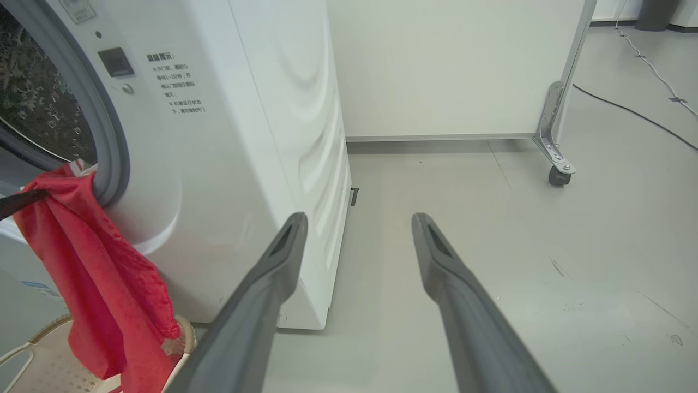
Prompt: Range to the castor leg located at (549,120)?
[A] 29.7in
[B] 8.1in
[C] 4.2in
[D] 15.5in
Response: A

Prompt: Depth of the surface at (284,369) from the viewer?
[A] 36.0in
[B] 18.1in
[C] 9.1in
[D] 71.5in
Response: B

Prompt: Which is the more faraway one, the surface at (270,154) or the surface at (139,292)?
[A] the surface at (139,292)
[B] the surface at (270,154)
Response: A

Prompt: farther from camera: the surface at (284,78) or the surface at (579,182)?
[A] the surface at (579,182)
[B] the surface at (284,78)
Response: A

